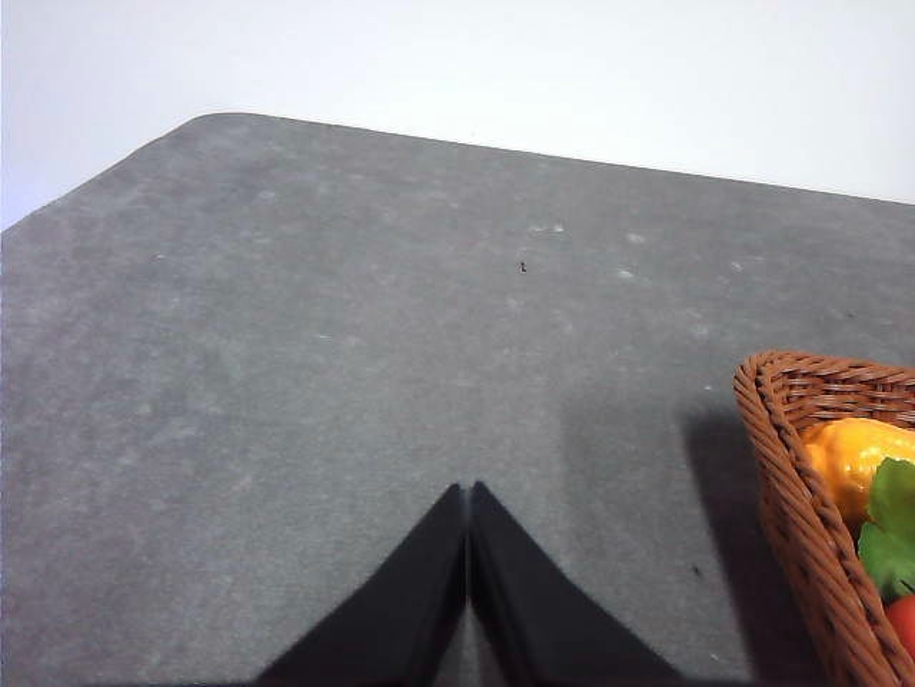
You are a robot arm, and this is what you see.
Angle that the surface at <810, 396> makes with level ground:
73°
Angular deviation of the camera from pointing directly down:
57°
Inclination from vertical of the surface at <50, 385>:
90°
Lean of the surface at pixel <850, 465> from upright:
42°
